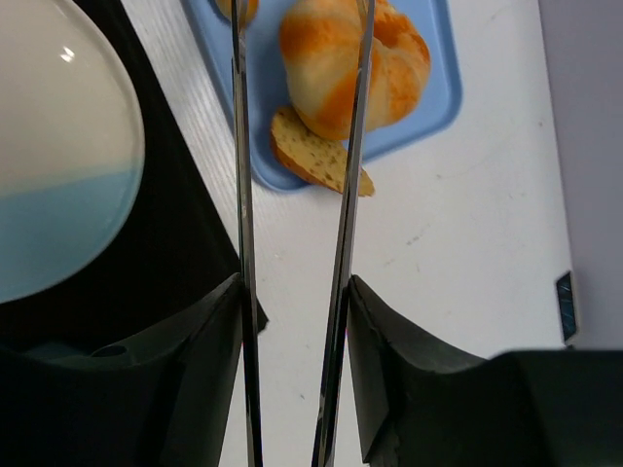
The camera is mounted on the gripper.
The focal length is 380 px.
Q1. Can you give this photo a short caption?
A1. Gripper over a tray of bread

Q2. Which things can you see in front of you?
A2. Bread pieces, blue tray, round plate, gripper fingers

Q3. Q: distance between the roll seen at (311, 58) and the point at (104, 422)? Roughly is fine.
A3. about 23cm

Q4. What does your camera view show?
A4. My two gripper fingers reach over a white surface towards a blue tray holding pieces of bread, with part of a round, pale plate or lid on a black surface at the left.

